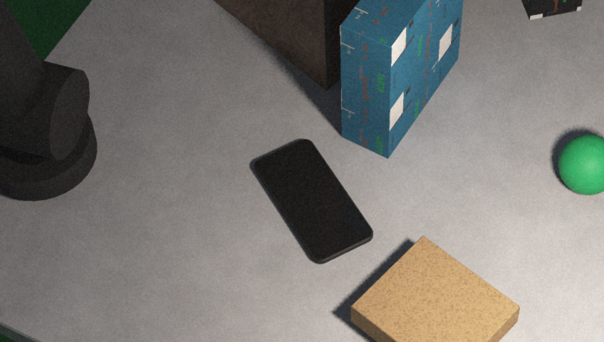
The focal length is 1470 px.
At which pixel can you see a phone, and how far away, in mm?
[313, 201], 1626 mm

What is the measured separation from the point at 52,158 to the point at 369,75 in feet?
1.159

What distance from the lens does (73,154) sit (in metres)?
1.640

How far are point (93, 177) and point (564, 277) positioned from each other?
1.758 ft

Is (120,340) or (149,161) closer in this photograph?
(120,340)

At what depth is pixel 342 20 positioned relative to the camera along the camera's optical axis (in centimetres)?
177.4

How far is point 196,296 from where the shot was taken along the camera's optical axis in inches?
61.87

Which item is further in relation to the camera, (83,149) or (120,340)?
(83,149)

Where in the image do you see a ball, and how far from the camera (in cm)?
[583, 164], 158.0 cm

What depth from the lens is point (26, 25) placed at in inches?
107.87

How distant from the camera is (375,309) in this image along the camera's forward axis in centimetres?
151.7

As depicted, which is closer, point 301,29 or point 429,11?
point 429,11

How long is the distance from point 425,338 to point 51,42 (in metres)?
1.414

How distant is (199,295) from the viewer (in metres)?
1.572

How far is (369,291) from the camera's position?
60.21 inches

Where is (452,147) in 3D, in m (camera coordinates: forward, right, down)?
(1.672, 0.172, -0.027)

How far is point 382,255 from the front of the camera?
62.71 inches

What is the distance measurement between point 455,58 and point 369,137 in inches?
6.43

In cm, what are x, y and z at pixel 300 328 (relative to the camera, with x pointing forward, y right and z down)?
(154.5, -0.2, 16.5)
